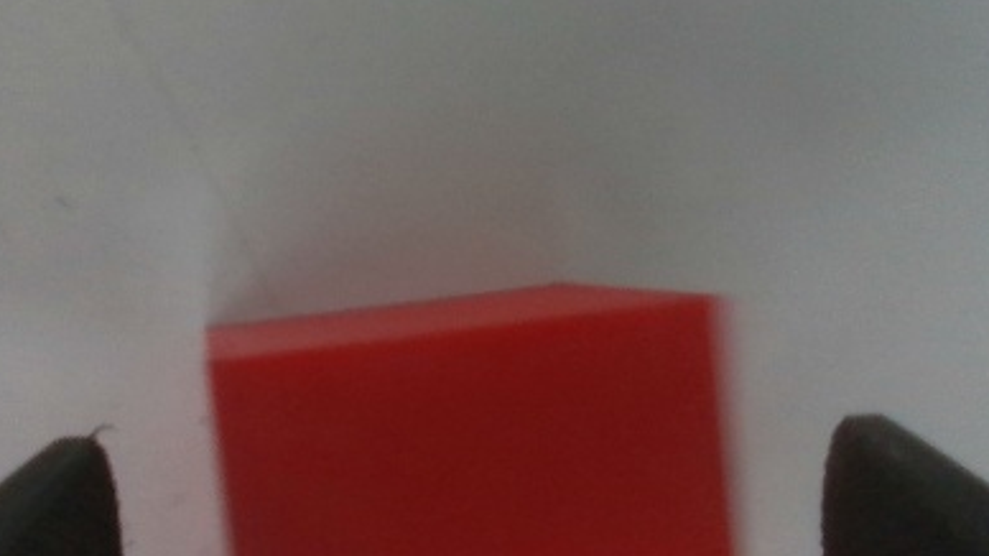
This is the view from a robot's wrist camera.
Relative to the gripper's current aim, how far over and up or down is the red cube at (483, 488)? right 0.001 m / up 0.004 m
